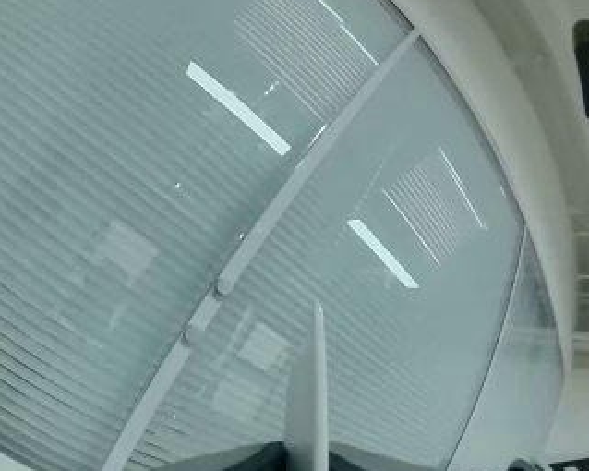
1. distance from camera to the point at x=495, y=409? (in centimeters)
About 99.7 centimeters.
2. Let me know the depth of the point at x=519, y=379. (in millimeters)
About 1182 millimeters.
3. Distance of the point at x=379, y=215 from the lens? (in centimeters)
About 72.5 centimeters.
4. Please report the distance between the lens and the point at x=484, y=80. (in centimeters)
About 129.6 centimeters.
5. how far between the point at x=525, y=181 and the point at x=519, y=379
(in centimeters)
About 112.9 centimeters.
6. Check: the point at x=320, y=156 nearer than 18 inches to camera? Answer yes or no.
No.
